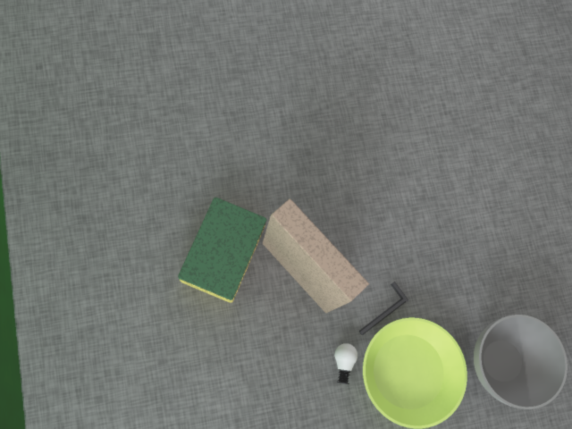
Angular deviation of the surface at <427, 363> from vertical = 90 degrees
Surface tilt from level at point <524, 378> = 43 degrees
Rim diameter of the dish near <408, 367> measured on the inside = 10.6 centimetres
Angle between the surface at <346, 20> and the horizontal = 0 degrees
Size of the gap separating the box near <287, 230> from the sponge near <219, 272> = 0.5 centimetres
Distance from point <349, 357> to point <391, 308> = 7.6 centimetres
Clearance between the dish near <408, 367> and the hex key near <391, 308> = 1.4 centimetres
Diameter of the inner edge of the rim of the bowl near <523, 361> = 8.9 centimetres
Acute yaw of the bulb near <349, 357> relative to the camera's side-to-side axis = 82 degrees
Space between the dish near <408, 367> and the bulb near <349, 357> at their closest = 0.8 centimetres
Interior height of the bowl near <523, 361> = 4.6 centimetres
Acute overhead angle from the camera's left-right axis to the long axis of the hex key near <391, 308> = 36 degrees
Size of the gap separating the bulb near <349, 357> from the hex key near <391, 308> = 1.8 centimetres
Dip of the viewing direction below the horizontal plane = 75 degrees
